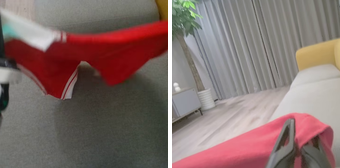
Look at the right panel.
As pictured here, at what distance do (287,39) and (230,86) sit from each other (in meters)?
1.564

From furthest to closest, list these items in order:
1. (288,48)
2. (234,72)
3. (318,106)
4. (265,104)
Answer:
1. (234,72)
2. (288,48)
3. (265,104)
4. (318,106)

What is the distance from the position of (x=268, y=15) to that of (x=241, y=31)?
2.045ft

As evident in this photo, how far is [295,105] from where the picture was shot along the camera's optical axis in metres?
0.990

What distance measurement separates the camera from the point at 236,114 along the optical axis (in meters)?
2.563

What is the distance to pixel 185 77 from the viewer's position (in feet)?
11.728

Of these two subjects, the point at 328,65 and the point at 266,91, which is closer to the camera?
the point at 328,65

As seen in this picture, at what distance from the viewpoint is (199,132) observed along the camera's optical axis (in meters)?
2.273

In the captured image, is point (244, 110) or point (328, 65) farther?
point (244, 110)

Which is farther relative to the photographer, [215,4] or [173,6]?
[215,4]

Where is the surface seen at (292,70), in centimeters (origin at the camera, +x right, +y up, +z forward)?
(72.9, 27.8, 360.9)

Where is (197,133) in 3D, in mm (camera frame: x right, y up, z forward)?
(-695, -604, 2263)

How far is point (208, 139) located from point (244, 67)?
217.6 cm

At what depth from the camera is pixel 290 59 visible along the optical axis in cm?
358.2

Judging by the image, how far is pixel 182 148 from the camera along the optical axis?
6.311ft

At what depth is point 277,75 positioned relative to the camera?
3.718m

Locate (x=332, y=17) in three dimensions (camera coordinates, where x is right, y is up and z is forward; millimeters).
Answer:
(1377, 1223, 3200)

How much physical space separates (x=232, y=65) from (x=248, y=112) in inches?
67.26

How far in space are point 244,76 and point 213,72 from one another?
2.212 feet

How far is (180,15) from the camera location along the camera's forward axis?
3.184 metres

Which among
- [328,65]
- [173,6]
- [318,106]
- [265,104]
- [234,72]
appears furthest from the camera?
[234,72]

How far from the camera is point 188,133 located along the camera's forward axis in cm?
238.3

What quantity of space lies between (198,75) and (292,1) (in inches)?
84.43
